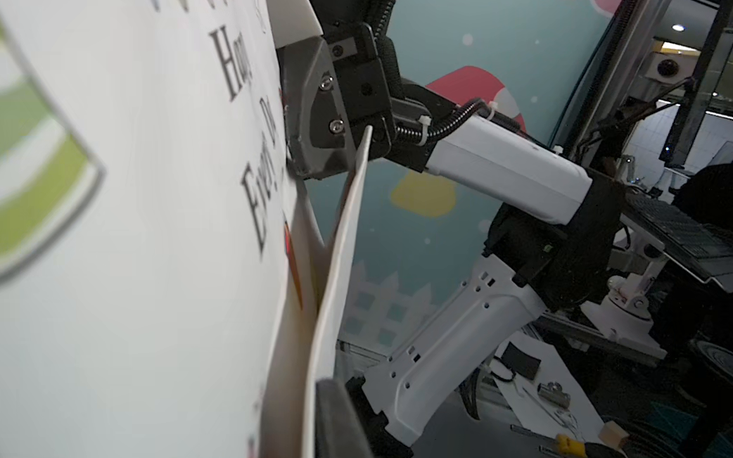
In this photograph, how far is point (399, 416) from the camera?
0.521m

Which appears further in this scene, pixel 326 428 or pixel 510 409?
pixel 510 409

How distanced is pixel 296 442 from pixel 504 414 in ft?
2.868

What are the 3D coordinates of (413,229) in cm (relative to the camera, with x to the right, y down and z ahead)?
(6.8, -0.6, 80.2)

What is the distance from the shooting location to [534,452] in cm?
85.2

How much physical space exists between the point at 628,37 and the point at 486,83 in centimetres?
18.6

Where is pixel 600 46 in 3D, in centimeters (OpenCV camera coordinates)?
(32.5, -25.0, 71.8)

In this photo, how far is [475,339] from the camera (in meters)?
0.515

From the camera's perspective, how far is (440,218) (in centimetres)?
80.2

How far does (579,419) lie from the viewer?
0.978 metres

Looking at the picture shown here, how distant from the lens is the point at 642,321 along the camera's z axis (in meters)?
1.346

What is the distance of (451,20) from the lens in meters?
0.674

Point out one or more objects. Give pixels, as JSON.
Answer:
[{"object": "bag", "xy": [31, 174]}]

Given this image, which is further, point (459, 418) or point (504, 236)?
point (459, 418)

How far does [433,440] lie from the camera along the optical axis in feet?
2.521

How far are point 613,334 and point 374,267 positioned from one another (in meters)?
0.756

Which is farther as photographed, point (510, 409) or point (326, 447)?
point (510, 409)

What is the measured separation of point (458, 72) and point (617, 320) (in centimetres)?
88.3
